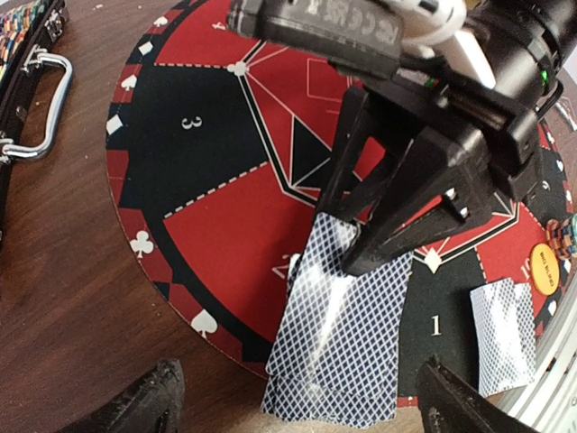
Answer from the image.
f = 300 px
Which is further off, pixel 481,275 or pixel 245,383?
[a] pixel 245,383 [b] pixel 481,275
[b]
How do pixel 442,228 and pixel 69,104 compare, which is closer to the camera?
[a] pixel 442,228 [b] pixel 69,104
[a]
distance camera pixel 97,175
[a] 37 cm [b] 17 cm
[b]
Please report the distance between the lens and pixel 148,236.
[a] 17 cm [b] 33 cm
[a]
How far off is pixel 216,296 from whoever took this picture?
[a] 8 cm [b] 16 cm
[b]
